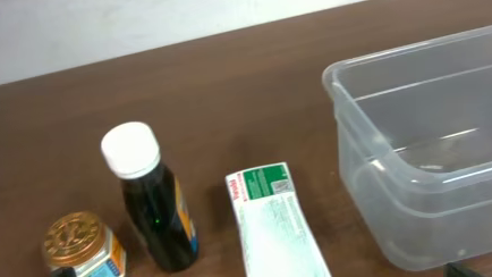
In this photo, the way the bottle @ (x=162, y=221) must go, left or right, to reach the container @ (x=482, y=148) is right.
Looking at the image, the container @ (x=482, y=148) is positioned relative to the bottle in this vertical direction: up.
